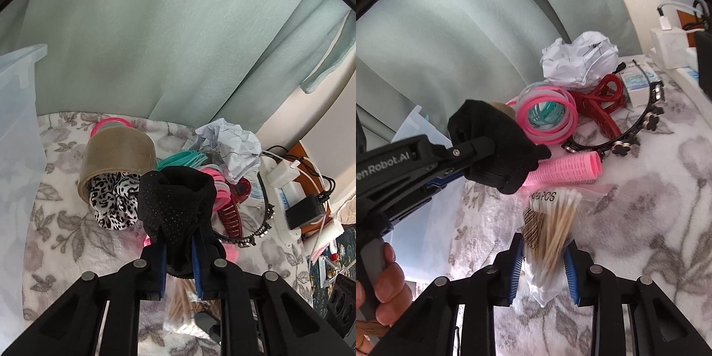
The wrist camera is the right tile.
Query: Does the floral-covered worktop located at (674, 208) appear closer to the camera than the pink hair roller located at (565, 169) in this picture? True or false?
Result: True
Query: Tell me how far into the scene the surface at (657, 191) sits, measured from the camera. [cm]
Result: ~9.2 centimeters
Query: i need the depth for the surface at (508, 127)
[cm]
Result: ~11.9 centimeters
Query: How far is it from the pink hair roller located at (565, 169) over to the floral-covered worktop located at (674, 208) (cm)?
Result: ~8.6 centimeters
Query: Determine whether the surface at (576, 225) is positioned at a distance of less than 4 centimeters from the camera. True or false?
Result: False
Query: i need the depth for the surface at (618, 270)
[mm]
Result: ~84 millimeters
